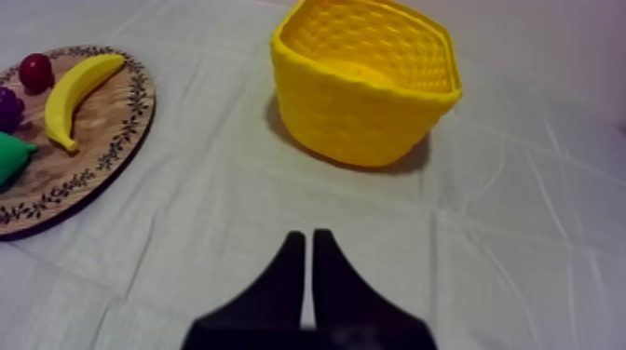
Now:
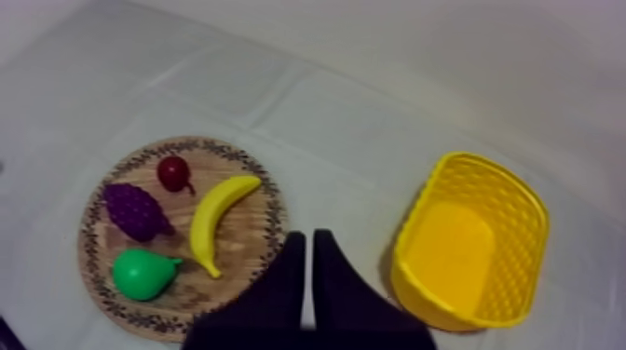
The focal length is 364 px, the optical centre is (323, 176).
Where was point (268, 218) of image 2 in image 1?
[132, 89]
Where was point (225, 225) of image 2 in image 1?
[86, 107]
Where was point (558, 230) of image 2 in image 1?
[469, 85]
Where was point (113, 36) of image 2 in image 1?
out of view
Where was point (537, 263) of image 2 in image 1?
[452, 62]
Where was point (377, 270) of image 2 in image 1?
[264, 120]
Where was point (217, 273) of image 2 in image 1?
[71, 142]
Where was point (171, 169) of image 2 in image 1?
[32, 64]
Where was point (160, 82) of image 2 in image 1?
[32, 25]
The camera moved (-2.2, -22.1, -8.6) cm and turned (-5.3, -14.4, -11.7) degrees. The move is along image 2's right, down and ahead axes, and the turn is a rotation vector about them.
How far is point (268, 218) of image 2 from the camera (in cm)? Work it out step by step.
In image 1: (132, 89)
Lens distortion: too large to triangulate
Estimated depth ≈ 47.5 cm
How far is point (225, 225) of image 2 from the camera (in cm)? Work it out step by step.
In image 1: (86, 107)
Lens distortion: too large to triangulate
Estimated depth ≈ 47.0 cm
